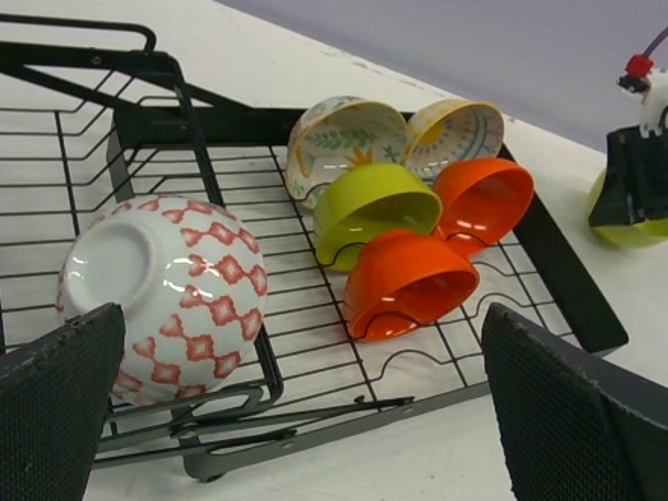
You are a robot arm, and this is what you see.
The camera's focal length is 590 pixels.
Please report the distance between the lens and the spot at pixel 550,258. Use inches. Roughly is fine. 24
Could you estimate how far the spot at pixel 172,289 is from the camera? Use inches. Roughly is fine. 10
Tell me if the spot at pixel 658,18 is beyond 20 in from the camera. Yes
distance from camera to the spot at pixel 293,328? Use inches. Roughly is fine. 18
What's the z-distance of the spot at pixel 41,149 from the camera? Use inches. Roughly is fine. 19
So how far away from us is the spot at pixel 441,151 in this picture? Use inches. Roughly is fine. 25
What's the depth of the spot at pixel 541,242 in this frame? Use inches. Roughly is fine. 24
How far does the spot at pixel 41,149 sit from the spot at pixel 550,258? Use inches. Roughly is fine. 19
